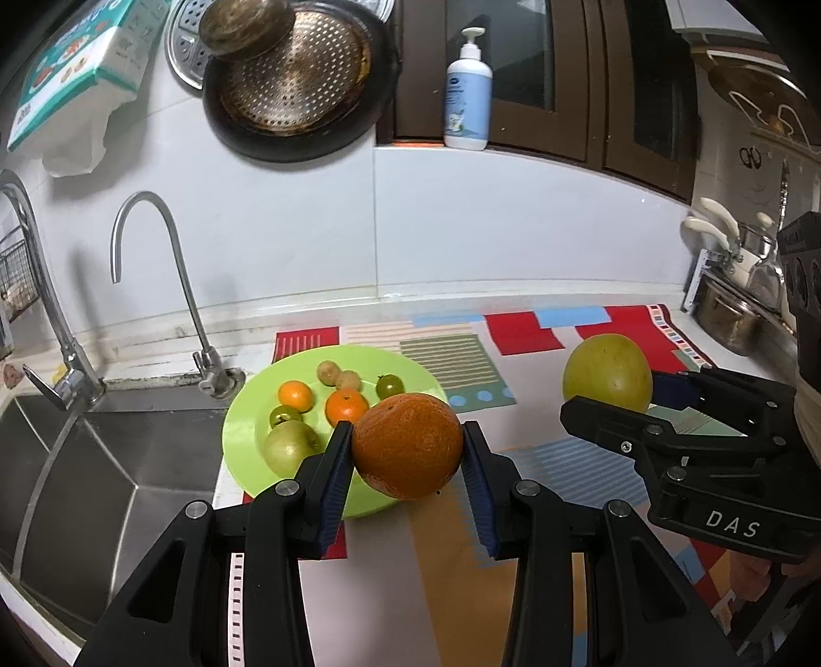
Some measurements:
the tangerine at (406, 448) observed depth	9.5 cm
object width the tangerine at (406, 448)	3.8 cm
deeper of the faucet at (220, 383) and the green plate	the faucet
